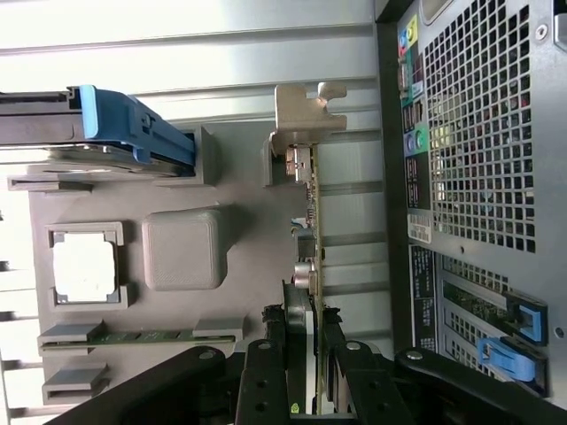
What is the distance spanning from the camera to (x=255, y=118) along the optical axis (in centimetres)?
26.6

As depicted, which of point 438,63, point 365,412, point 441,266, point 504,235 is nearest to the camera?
point 365,412

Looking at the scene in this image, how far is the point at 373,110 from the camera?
0.873 feet

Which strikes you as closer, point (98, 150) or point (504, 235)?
point (98, 150)

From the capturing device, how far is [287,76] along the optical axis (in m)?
0.264

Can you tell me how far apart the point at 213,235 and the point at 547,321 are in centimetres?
12.7

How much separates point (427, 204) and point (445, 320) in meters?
0.090

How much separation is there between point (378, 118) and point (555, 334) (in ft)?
0.611

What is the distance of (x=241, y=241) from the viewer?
267 mm

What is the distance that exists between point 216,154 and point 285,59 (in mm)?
89

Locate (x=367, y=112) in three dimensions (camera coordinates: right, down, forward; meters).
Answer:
(0.065, -0.080, 0.266)

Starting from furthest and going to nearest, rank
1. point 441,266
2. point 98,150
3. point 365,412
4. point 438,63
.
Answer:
point 441,266 > point 438,63 > point 98,150 > point 365,412

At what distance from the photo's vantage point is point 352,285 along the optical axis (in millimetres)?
276

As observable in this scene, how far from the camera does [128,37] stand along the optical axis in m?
0.260

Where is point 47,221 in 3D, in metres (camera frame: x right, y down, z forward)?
(-0.178, 0.004, 0.261)

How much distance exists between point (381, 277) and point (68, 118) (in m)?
0.234

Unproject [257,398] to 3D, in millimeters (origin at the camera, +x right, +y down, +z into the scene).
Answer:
(-6, 41, 78)

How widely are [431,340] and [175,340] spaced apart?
7.45 inches

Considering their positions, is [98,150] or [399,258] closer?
[98,150]

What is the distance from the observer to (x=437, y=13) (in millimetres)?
191

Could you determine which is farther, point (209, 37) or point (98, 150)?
point (209, 37)

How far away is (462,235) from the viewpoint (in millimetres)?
184

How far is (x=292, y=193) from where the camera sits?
26.5 centimetres
